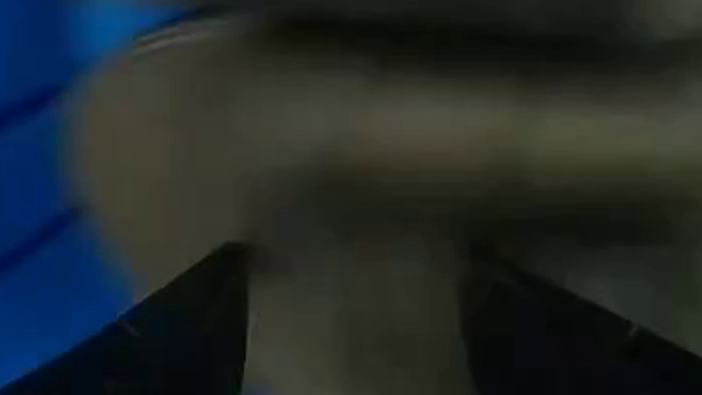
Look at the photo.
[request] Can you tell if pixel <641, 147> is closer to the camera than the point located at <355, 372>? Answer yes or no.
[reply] Yes
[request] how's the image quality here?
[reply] dark and very blurry
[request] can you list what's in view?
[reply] two dark gripper fingers, a bright blue surface with dark lines, and some blurry brownish-grey shapes i can't identify.
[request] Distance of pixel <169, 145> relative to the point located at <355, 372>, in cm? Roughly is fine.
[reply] 6 cm
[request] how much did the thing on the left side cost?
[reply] i can't tell what it cost from a photo.
